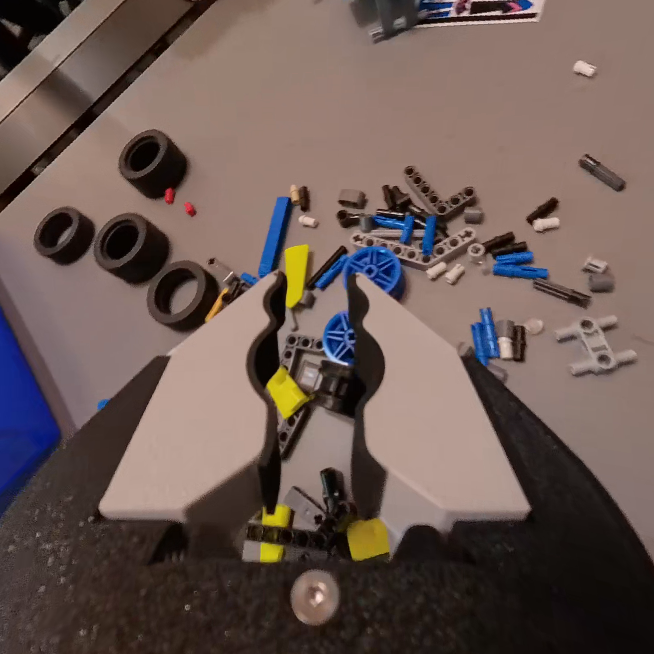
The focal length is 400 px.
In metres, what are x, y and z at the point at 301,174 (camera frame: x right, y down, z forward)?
(-0.017, -0.099, 0.259)

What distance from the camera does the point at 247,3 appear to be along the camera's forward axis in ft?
1.094

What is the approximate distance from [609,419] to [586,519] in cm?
13.0

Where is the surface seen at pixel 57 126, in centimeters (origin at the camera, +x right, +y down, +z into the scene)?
(-24.8, -18.5, 35.9)

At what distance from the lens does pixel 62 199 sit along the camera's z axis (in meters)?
0.323

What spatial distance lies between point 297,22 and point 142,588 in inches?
14.60

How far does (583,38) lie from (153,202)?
289mm

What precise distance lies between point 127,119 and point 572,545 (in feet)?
1.305

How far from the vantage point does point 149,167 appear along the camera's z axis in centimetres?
26.9

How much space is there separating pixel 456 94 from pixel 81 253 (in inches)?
10.98

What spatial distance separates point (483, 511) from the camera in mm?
65

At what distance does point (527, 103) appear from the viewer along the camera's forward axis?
0.226 metres

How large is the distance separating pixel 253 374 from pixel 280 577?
4.5 centimetres

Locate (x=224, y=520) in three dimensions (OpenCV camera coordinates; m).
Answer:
(-0.017, 0.032, 0.068)

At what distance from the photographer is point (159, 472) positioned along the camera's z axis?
6.9cm

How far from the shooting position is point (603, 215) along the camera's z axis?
195 mm

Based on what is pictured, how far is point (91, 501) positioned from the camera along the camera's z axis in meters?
0.064

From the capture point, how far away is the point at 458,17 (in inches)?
10.24
